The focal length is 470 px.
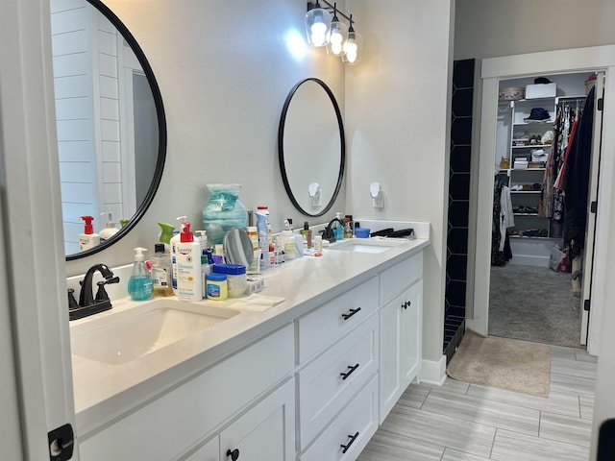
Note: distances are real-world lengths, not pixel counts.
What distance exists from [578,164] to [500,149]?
2953mm

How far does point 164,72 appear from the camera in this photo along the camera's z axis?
1.63 metres

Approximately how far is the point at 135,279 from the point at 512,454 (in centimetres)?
183

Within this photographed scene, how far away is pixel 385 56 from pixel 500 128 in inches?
172

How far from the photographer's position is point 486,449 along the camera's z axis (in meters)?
2.15

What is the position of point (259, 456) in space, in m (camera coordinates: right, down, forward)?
(-0.13, 0.60, 1.24)

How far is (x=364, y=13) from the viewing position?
111 inches

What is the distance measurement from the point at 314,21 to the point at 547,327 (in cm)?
305

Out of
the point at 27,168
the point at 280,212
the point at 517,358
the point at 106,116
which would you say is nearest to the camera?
the point at 27,168

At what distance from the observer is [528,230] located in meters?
6.49

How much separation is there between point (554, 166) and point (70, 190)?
5820 mm

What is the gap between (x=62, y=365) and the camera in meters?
0.55

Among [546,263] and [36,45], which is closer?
[36,45]

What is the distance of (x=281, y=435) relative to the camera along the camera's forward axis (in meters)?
1.34

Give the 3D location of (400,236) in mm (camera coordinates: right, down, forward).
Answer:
(544, 37, 2729)

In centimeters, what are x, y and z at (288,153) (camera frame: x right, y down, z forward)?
(-10, -40, 238)

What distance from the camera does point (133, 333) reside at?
52.6 inches

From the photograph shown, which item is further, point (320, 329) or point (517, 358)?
point (517, 358)

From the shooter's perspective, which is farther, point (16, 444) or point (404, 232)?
point (404, 232)

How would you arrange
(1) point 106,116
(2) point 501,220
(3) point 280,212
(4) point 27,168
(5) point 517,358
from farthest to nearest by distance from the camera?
(2) point 501,220 > (5) point 517,358 > (3) point 280,212 > (1) point 106,116 > (4) point 27,168

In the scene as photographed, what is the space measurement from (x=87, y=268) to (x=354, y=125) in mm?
1994

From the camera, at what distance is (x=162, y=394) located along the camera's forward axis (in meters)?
0.93

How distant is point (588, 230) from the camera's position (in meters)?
3.27
